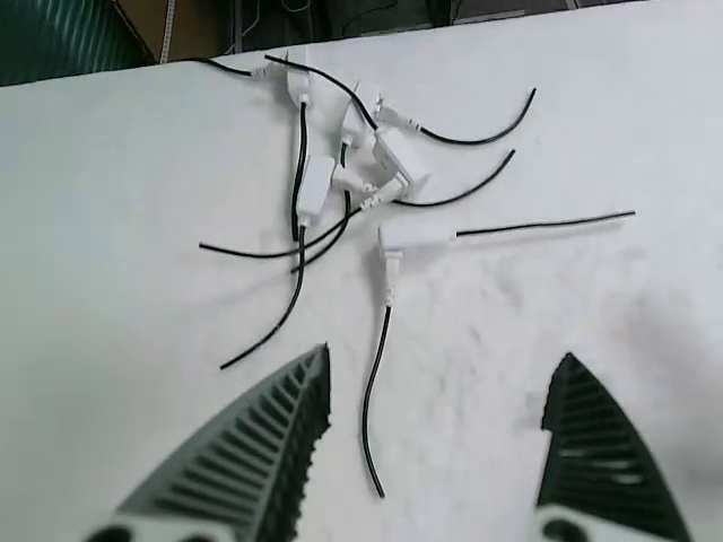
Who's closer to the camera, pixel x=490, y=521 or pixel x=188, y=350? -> pixel x=490, y=521
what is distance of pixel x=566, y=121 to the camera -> around 40.3 cm
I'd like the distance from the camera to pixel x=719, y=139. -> around 39.0 cm
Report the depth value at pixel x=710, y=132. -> around 39.3 cm
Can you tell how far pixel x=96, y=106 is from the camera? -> around 43.7 cm
